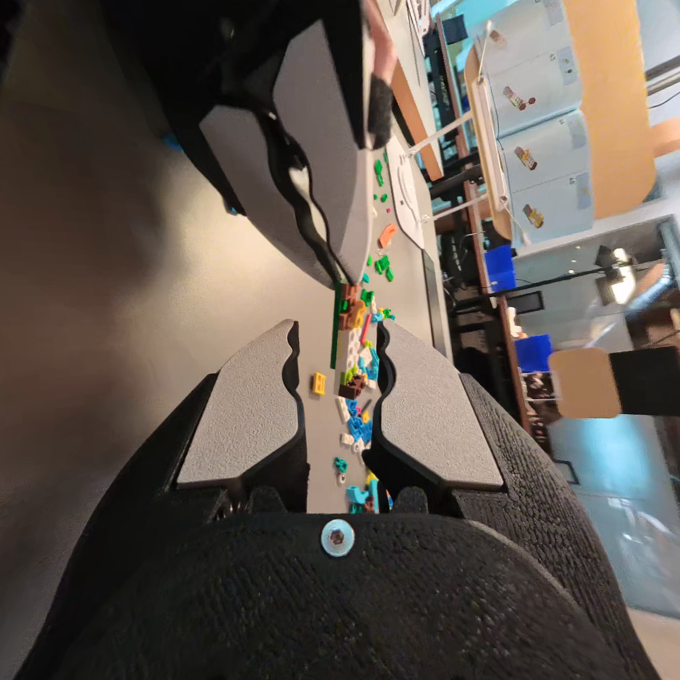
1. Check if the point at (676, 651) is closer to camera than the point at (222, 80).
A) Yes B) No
B
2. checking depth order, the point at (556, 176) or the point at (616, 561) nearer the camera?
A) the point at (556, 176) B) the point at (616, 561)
A
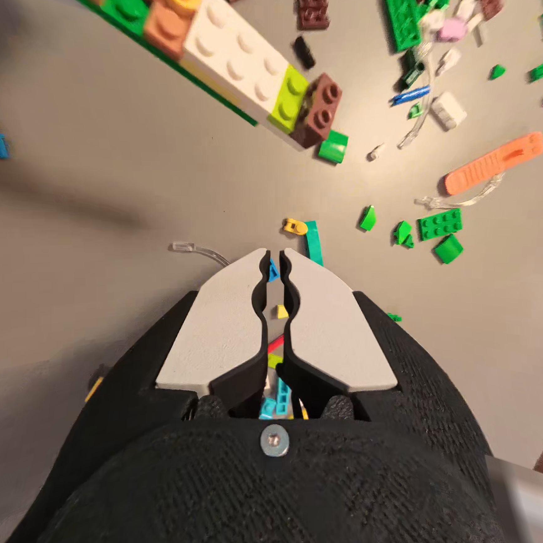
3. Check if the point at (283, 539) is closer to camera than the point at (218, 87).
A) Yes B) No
A
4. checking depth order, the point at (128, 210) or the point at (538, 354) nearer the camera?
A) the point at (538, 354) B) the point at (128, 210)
B
